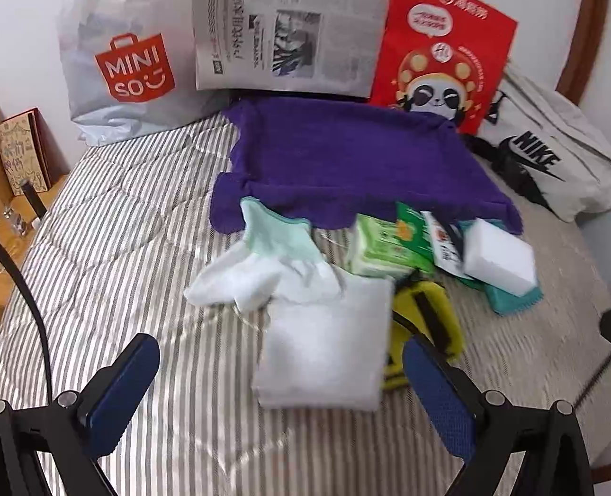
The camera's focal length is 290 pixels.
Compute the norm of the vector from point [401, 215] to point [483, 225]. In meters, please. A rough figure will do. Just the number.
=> 0.09
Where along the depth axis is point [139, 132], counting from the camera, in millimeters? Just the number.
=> 347
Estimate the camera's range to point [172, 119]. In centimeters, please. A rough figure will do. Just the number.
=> 35
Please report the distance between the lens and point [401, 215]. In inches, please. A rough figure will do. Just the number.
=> 10
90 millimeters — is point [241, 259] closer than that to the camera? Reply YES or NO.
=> NO
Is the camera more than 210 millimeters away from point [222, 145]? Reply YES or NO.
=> YES
